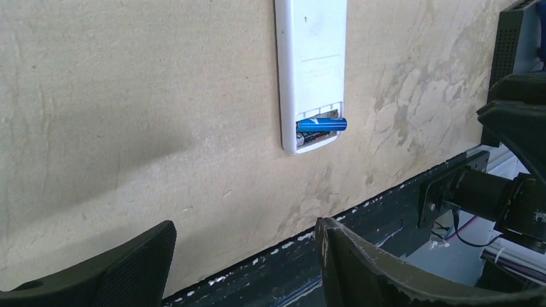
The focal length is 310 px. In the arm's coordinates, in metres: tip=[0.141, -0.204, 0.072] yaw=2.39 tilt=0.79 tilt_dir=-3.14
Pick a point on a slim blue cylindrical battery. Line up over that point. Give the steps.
Slim blue cylindrical battery: at (316, 124)
Going straight down, the gripper lands at: (192, 183)
Gap right in the picture ≈ 0.092 m
Gap up in the picture ≈ 0.032 m
Picture right, in the arm's axes = (cos(yaw), sin(yaw)) = (cos(2.39), sin(2.39)) = (-0.731, 0.683)
Picture up, in the arm's axes = (-sin(yaw), cos(yaw)) = (-0.683, -0.731)
Move = gap right × picture right + gap up × picture up = 0.092 × (-0.731, 0.683) + 0.032 × (-0.683, -0.731) = (-0.089, 0.039) m
Goal = tip + move = (0.141, -0.204) + (-0.089, 0.039) = (0.052, -0.165) m
Distance to move = √((-0.089)² + 0.039²) = 0.097 m
Lined up before moving (within 0.02 m)? 0.097 ≥ 0.02, so no
